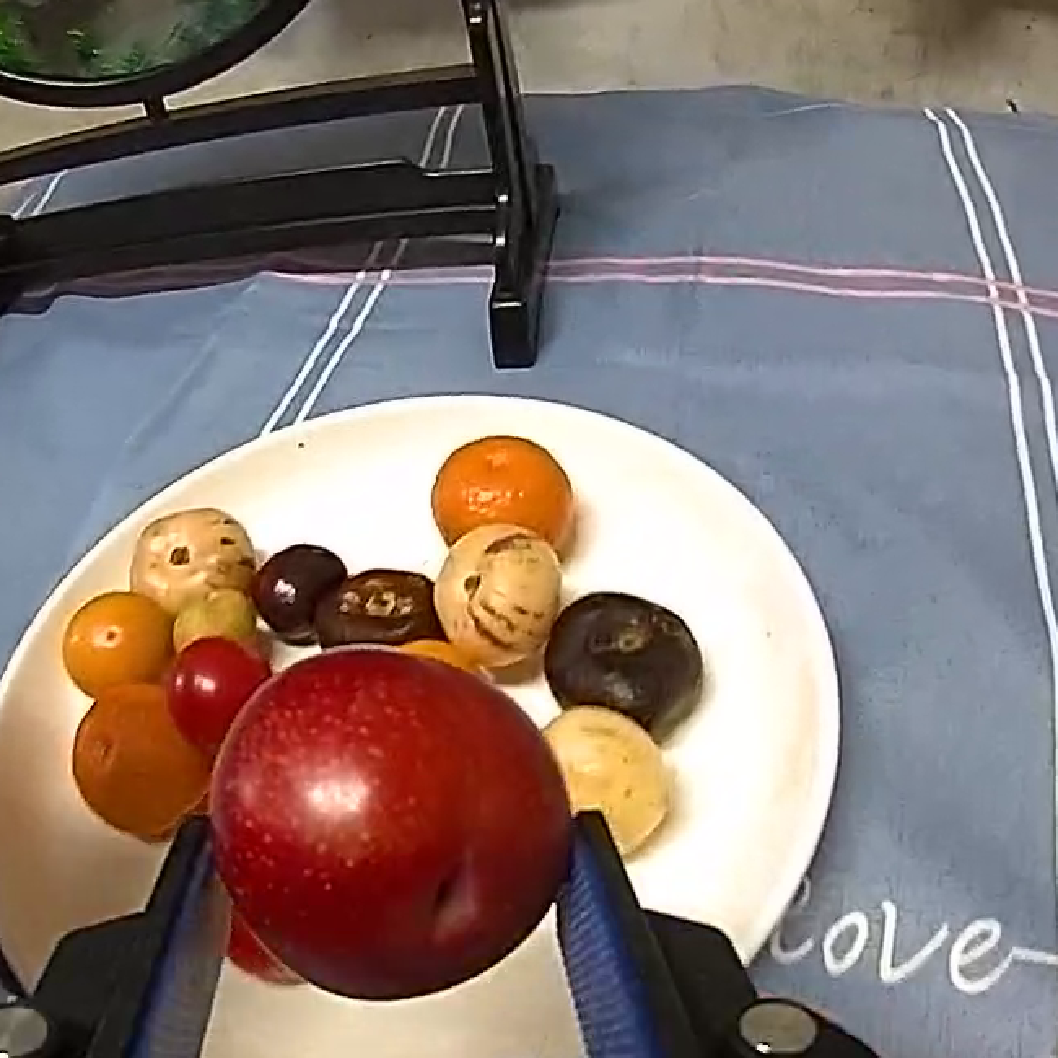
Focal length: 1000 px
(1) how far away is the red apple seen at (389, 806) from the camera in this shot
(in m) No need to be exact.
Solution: 0.10
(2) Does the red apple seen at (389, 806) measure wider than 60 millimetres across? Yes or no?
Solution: No
